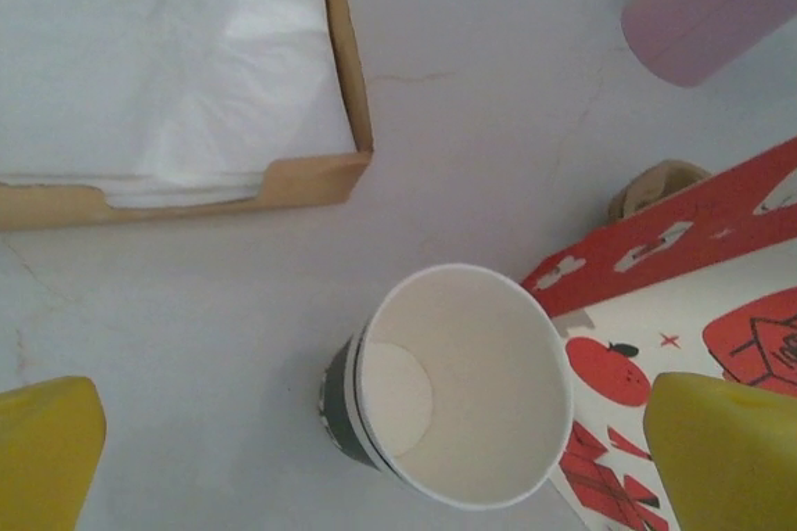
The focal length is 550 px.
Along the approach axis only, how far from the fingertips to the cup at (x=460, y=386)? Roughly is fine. Approximately 14cm
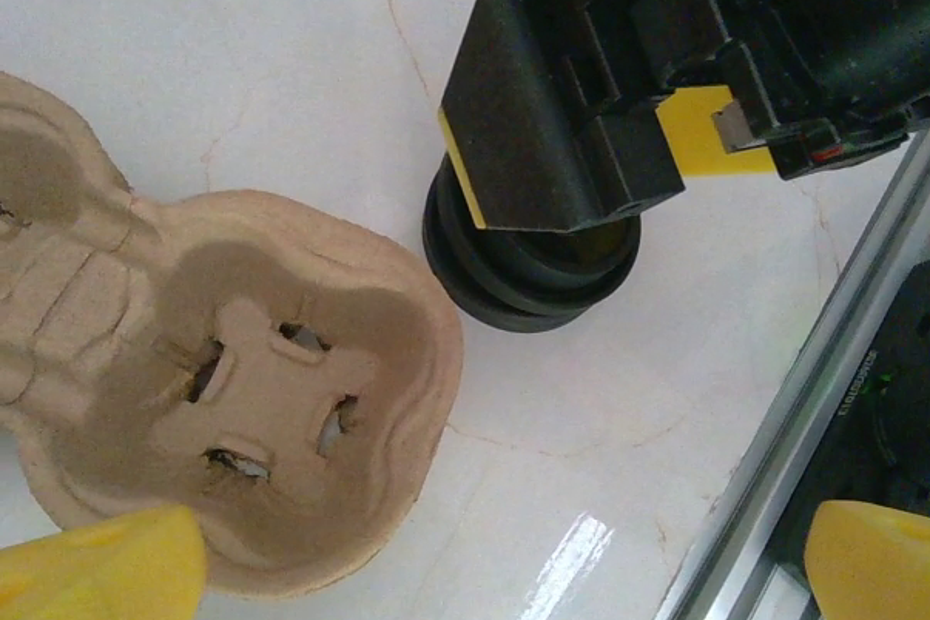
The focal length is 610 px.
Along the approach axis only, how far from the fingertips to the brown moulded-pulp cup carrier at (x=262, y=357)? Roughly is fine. Approximately 11cm
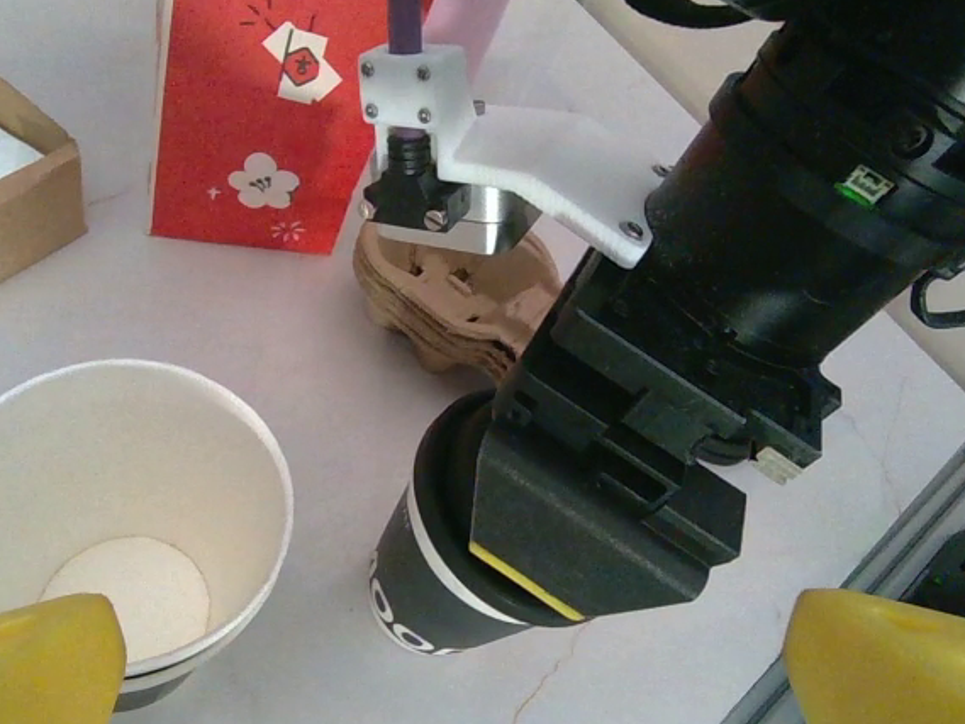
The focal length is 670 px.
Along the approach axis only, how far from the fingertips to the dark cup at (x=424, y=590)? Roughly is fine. Approximately 11cm
